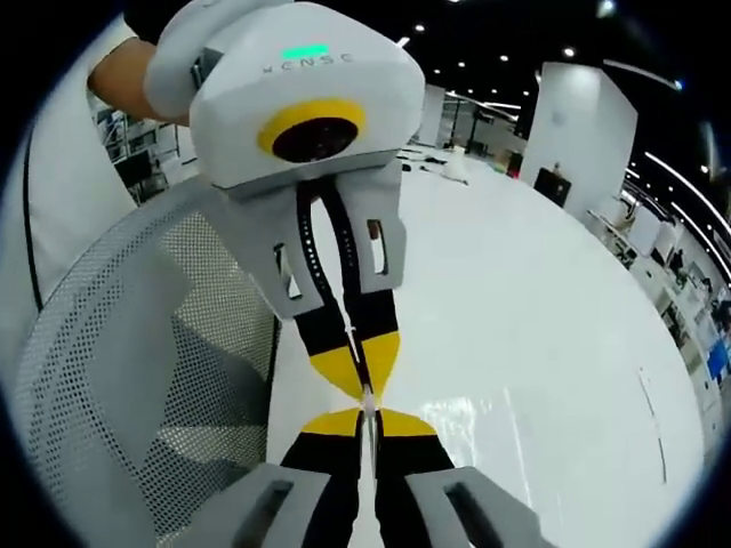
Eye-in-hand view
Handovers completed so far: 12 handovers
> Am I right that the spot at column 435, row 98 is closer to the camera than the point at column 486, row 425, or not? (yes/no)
no
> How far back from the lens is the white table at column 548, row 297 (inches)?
12.6 in
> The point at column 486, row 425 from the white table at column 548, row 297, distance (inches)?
10.7 in
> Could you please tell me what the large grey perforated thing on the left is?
A mesh chair back
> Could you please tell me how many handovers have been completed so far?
12 handovers
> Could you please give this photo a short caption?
Grippers meeting over a white table
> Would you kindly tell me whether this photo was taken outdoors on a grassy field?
No, it's indoors
